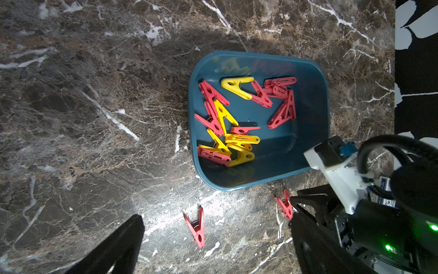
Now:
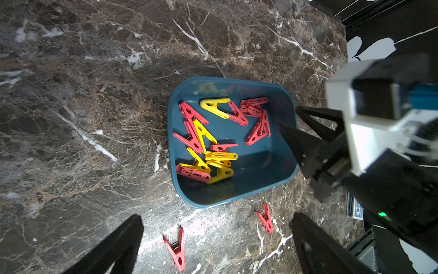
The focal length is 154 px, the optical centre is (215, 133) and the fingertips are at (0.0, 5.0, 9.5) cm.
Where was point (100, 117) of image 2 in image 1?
[122, 96]
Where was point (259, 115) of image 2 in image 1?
[285, 96]
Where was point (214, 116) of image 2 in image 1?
[236, 97]
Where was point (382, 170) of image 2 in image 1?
out of view
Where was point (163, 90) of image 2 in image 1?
[183, 68]
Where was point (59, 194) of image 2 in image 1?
[89, 170]
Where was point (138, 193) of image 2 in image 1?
[159, 173]
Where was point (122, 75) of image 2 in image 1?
[141, 52]
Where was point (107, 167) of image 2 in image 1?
[130, 146]
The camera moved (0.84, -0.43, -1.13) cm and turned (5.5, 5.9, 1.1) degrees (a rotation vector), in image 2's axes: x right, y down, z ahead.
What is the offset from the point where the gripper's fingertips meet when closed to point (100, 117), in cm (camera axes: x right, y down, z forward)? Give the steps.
Match in image 1: (122, 96)
Lens distortion: small
Without the rotation = (122, 96) rotated by (-5.5, -5.9, -1.1) degrees = (100, 111)
Shift in y = 111 − 117 = -6 px, too small to triangulate
Depth by eye ≈ 20.6 cm
Right of the camera ≈ -15.4 cm
Down from the camera ≈ -1.9 cm
Offset = (right, down, depth) − fingertips = (-15.4, -1.9, 20.6) − (0.0, 5.0, 9.5) = (-15.4, -6.9, 11.1) cm
Would closing now pinch that exact spot? no
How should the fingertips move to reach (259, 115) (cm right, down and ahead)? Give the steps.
Match in image 1: (285, 96)
Lens distortion: small
Without the rotation = (285, 96) rotated by (-5.5, -5.9, -1.1) degrees = (265, 111)
Shift in x = 265 − 259 = 6 px, too small to triangulate
Depth by eye ≈ 32.8 cm
Right of the camera ≈ 9.5 cm
Down from the camera ≈ -3.4 cm
Offset = (right, down, depth) − fingertips = (9.5, -3.4, 32.8) − (0.0, 5.0, 9.5) = (9.5, -8.4, 23.3) cm
Would closing now pinch that exact spot? no
